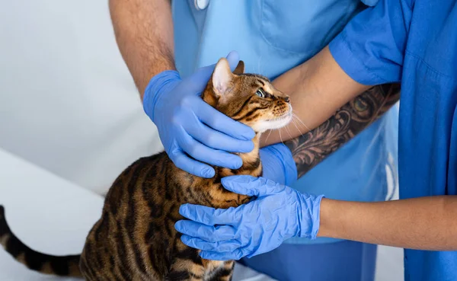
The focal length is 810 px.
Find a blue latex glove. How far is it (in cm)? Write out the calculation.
Position in the image: (250, 220)
Edge pixels: (182, 235), (319, 205)
Size in pixels = √((319 - 182)² + (235 - 205)²) = 140 px
Real size ≈ 19.5 cm
Distance = focal length · real size / size in pixels = 810 · 19.5 / 140 = 112.8 cm
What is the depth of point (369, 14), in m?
1.23
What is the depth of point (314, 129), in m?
1.34
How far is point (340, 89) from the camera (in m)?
1.27
